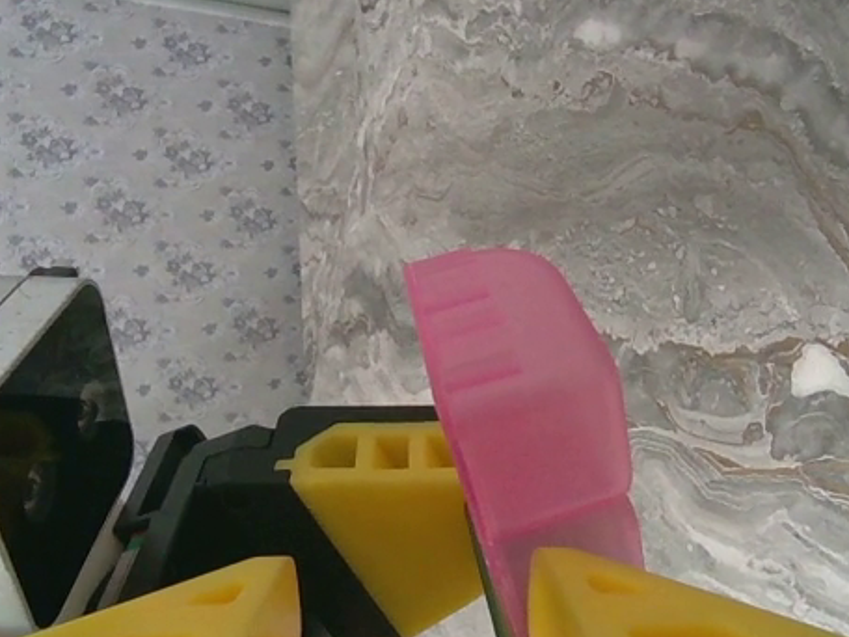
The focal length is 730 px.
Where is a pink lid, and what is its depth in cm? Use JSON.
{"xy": [525, 384], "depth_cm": 8.8}
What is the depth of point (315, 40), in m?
0.672
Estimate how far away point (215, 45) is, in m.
0.765
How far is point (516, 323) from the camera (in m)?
0.097
